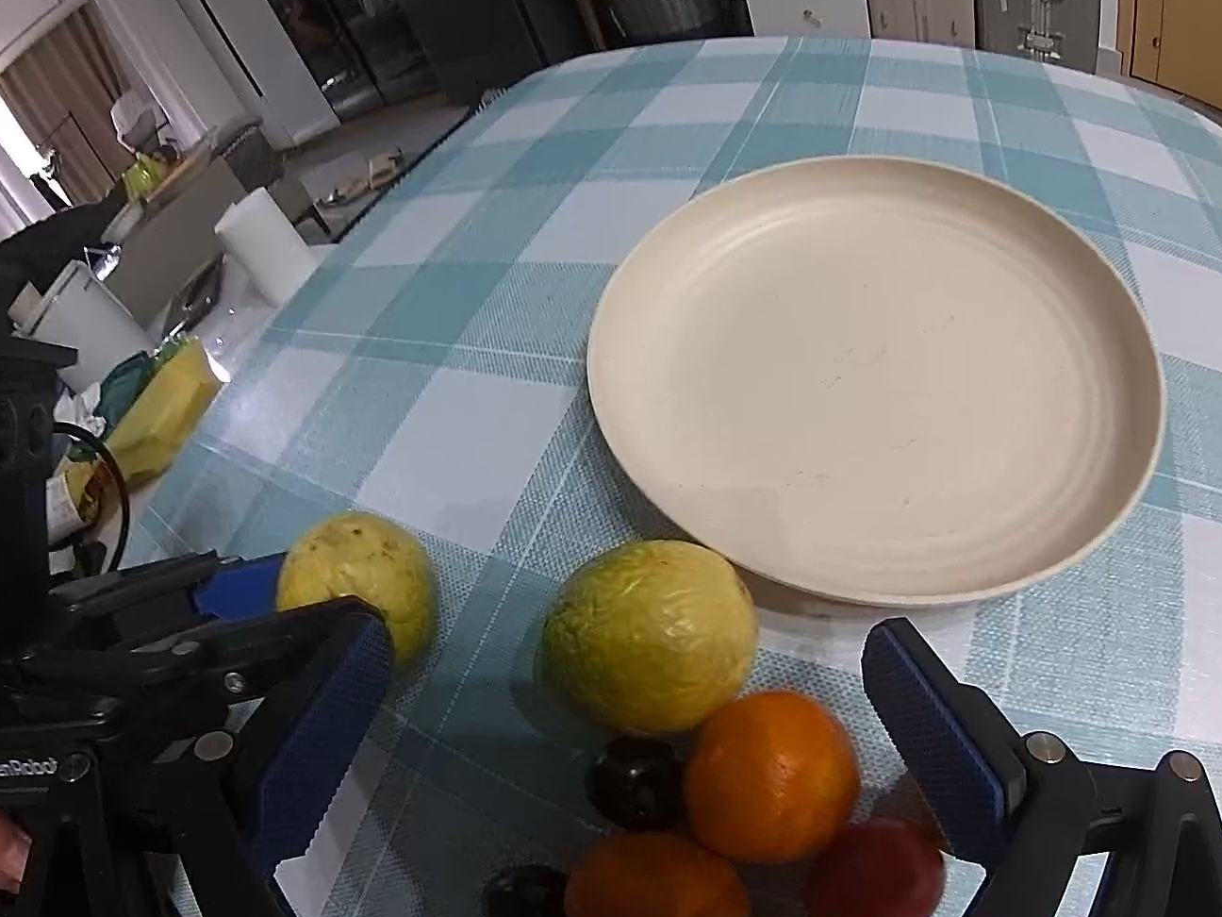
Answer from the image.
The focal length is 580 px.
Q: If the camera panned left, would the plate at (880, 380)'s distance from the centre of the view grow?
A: yes
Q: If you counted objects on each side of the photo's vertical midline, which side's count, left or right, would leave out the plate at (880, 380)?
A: left
